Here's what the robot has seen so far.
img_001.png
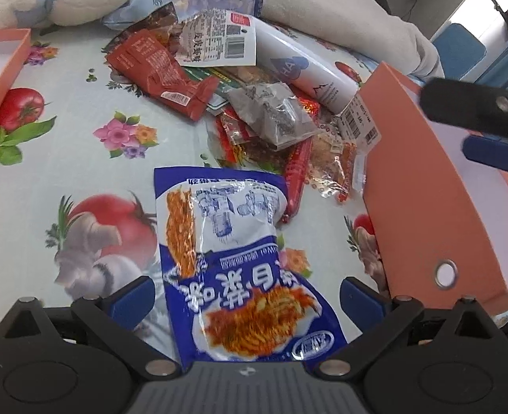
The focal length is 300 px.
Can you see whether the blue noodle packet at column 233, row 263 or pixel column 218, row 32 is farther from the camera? Pixel column 218, row 32.
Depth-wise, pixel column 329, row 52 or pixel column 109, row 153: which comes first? Pixel column 109, row 153.
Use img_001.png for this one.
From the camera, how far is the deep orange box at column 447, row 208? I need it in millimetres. About 215 millimeters.
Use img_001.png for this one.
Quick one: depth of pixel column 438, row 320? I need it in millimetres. About 79 millimeters.
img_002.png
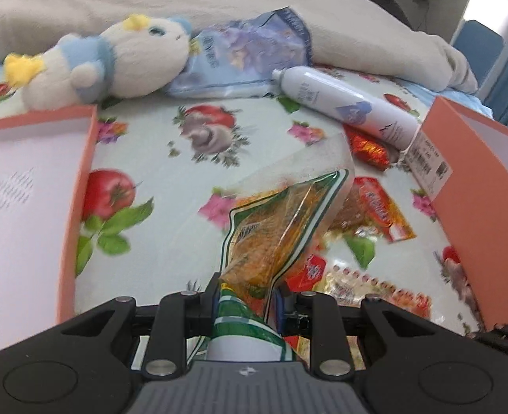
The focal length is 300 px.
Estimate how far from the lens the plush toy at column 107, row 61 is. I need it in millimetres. About 281 millimeters.
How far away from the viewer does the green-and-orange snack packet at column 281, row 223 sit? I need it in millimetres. About 137 millimeters.
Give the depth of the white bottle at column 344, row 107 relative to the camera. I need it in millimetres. About 391 millimeters.
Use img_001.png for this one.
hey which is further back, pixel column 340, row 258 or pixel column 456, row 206 Pixel column 340, row 258.
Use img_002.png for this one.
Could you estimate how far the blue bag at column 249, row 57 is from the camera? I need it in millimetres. About 408 millimeters.
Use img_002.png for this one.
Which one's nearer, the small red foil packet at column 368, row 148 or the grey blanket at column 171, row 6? The small red foil packet.
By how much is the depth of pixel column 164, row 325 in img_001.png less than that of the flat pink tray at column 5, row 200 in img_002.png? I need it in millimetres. 39 millimeters.
